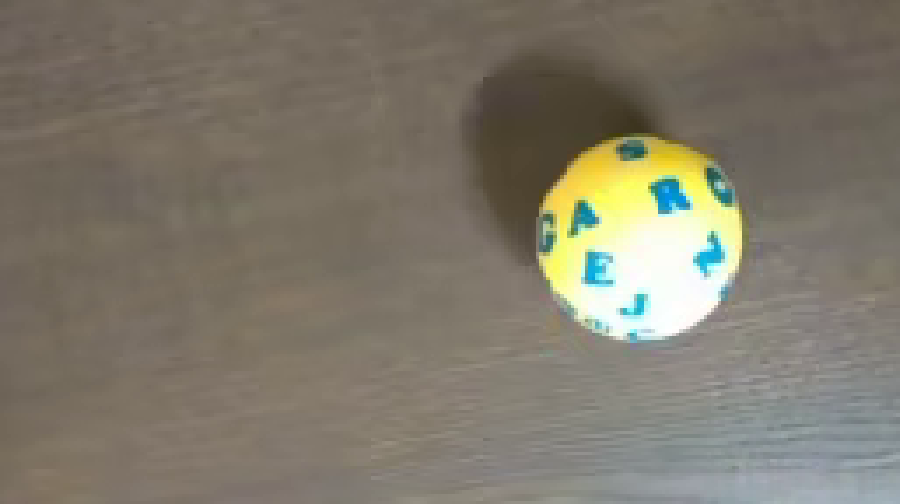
A grasp on the ball requires a jaw opening of about 63 mm.
The estimated depth of the ball from the camera is 342 mm.
